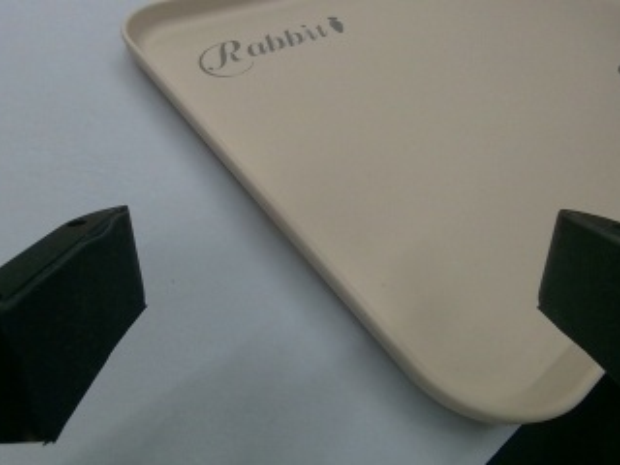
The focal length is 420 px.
Locate the tray with one point. Format: JSON
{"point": [442, 175]}
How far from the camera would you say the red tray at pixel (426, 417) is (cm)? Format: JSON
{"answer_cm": null}
Who's farther from the camera here, the spot at pixel (305, 322) or the spot at pixel (76, 202)? Format: JSON
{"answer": "spot at pixel (76, 202)"}
